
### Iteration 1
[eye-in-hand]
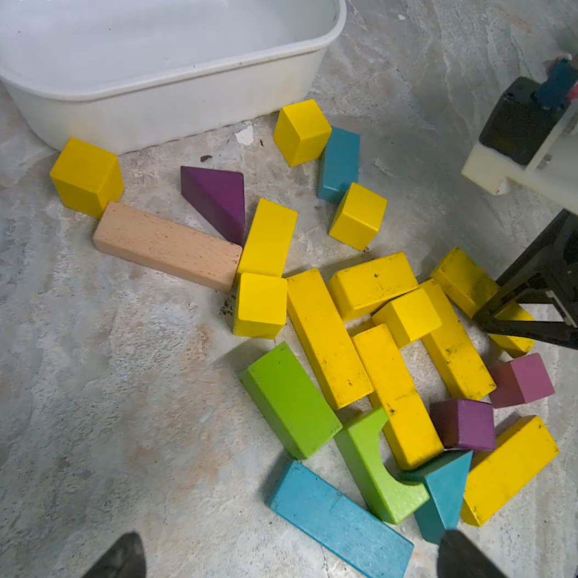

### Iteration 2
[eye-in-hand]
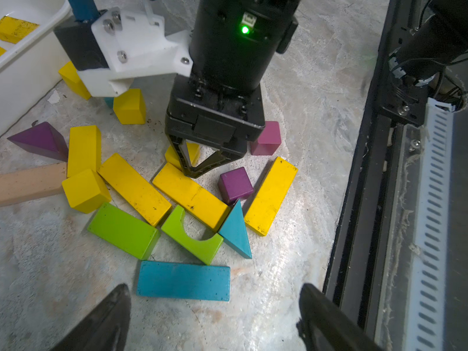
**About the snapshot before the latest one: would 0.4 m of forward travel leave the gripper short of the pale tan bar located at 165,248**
No

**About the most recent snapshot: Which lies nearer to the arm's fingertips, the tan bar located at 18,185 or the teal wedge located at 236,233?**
The teal wedge

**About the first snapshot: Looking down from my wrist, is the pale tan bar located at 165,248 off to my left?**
Yes

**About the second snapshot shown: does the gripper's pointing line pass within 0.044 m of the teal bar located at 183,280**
No

